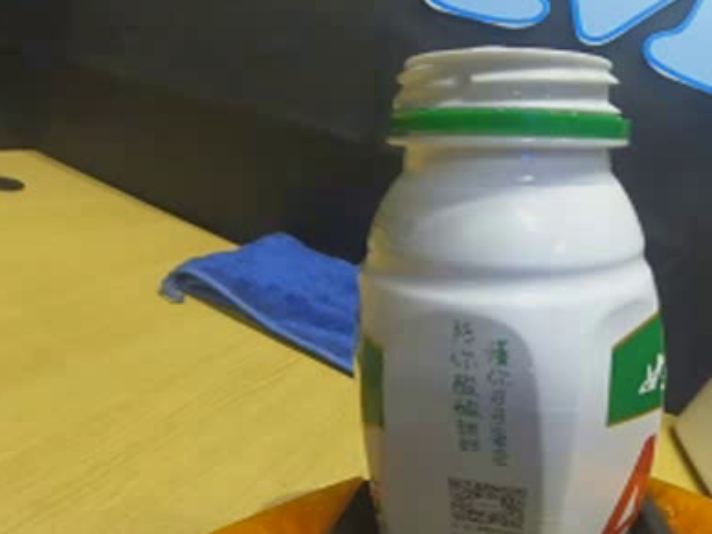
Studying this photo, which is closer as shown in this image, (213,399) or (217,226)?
(213,399)

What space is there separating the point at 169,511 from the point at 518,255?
21.5 cm

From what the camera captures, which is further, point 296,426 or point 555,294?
point 296,426

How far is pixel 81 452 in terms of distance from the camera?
250 millimetres

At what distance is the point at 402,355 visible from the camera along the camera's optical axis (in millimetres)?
97

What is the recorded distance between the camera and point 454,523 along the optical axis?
10.2 centimetres

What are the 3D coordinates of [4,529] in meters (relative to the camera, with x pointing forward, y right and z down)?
(0.186, -0.146, 0.109)

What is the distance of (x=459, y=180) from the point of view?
93 mm

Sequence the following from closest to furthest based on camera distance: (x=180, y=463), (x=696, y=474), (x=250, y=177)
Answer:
(x=180, y=463) < (x=696, y=474) < (x=250, y=177)

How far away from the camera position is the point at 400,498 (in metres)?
0.107

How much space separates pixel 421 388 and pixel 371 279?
0.022 m

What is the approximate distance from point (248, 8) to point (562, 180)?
629 millimetres

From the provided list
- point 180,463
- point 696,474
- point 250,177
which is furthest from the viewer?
point 250,177

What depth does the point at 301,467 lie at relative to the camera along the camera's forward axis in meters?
0.292

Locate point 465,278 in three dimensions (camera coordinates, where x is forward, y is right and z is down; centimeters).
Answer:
(9.0, 1.6, 0.2)

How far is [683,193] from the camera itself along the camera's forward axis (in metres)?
0.479

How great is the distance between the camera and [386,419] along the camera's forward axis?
104mm

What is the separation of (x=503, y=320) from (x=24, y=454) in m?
0.245

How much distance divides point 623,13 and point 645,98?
0.305 feet

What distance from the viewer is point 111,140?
0.727 m

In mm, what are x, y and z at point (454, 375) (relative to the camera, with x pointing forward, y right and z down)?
(92, 15, 19)

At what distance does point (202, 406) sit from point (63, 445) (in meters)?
0.090
